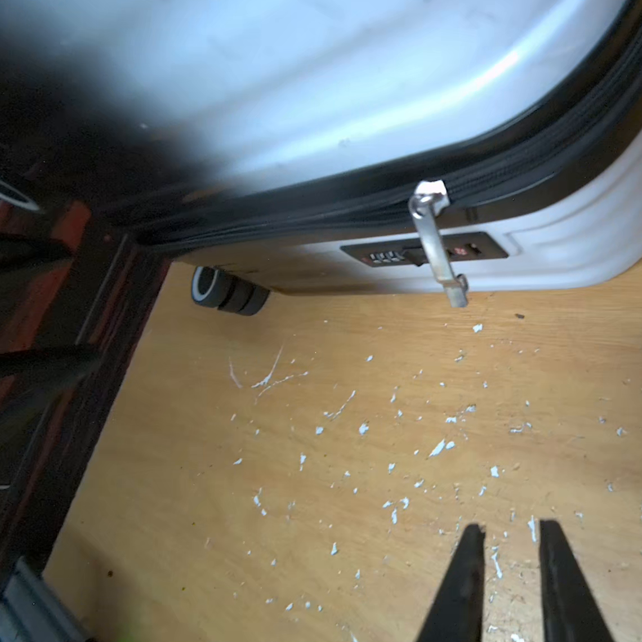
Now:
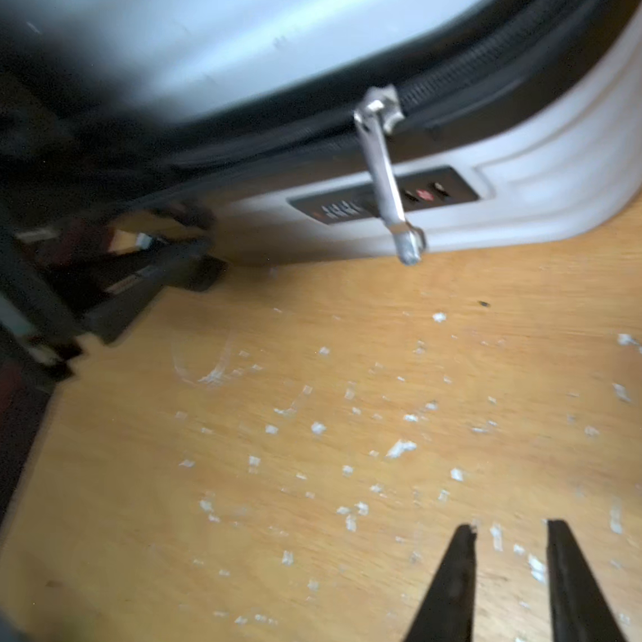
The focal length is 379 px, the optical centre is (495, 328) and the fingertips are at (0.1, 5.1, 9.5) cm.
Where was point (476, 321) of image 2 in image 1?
[512, 332]
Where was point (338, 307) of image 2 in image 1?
[383, 318]
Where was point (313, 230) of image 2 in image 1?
[360, 269]
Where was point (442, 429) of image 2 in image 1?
[481, 430]
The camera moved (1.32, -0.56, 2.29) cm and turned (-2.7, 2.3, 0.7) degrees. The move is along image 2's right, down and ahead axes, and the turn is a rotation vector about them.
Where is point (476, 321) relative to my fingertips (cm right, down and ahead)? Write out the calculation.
Match in image 1: (512, 332)
Lens distortion: small
With the camera's turn undone = (512, 332) rotated by (2.7, -2.3, -0.7) degrees = (497, 314)
Parallax in x = 497 - 476 = 21 px
Pixels from centre = 497 - 495 = 2 px
Depth = (focal length × move right - pixels from centre × move ahead) / parallax = (379 × 1.32 - 2 × 2.29) / 21 = (500.28 - 4.58) / 21 = 495.7 / 21 = 23.6 cm
Right of the camera = (x - centre x) × depth / focal length = (476 - 495) × 23.6 / 379 = -1.2 cm
Down from the camera = (y - centre y) × depth / focal length = (321 - 328) × 23.6 / 379 = -0.4 cm
Offset = (right, down, depth) - fingertips = (-1.2, -0.4, 23.6) - (0.1, 5.1, 9.5) = (-1.3, -5.5, 14.1) cm
Between the fingers? no
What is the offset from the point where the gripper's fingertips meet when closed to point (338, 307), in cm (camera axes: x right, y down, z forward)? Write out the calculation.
Match in image 1: (383, 318)
Lens distortion: small
With the camera's turn undone = (383, 318) rotated by (2.7, -2.3, -0.7) degrees = (366, 301)
Parallax in x = 366 - 338 = 28 px
Pixels from centre = 366 - 495 = -129 px
Depth = (focal length × move right - pixels from centre × move ahead) / parallax = (379 × 1.32 - (-129) × 2.29) / 28 = (500.28 - (-295.41)) / 28 = 795.69 / 28 = 28.4 cm
Right of the camera = (x - centre x) × depth / focal length = (338 - 495) × 28.4 / 379 = -11.8 cm
Down from the camera = (y - centre y) × depth / focal length = (307 - 328) × 28.4 / 379 = -1.6 cm
Offset = (right, down, depth) - fingertips = (-11.8, -1.6, 28.4) - (0.1, 5.1, 9.5) = (-11.9, -6.7, 18.9) cm
Between the fingers? no
